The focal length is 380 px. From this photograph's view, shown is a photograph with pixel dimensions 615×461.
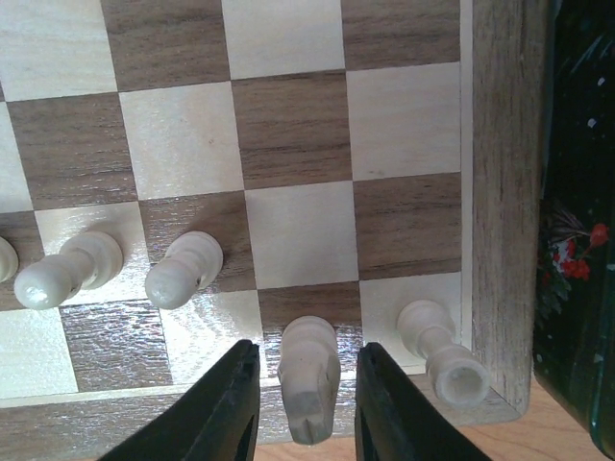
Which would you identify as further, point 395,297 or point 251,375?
point 395,297

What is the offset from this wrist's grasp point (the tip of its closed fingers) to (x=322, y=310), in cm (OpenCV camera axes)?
(0.3, -0.8, 1.8)

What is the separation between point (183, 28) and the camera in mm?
97

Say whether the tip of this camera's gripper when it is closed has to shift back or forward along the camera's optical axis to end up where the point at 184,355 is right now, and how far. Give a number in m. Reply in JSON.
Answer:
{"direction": "forward", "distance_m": 0.021}

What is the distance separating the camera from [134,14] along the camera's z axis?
0.315ft

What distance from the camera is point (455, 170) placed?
4.14 inches

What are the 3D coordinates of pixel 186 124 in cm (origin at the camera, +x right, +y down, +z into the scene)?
(-3.3, -2.8, 10.2)

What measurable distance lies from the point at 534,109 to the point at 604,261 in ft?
0.143

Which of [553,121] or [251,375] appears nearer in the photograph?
[251,375]

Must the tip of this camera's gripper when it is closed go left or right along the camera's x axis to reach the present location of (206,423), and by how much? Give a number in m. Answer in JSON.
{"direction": "left", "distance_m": 0.017}

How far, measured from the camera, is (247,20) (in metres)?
0.097

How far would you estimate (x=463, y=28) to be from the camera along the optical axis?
0.319 ft

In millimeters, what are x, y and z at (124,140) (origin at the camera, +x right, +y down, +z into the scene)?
(-50, -24, 103)

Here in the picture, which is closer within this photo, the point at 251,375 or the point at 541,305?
the point at 251,375

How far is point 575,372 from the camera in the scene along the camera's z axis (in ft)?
0.352

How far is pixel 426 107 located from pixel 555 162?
0.045 metres

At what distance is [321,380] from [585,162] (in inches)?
3.52

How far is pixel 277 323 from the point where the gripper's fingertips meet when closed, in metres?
0.022

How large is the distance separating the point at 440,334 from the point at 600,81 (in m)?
0.075

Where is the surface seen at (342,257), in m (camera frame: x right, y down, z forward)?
(0.010, 0.008, 0.110)

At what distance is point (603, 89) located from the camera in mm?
91

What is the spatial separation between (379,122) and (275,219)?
3.9cm

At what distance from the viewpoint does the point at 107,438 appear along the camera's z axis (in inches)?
4.85

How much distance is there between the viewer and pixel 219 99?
10.1 centimetres

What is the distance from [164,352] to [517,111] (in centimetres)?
12.5
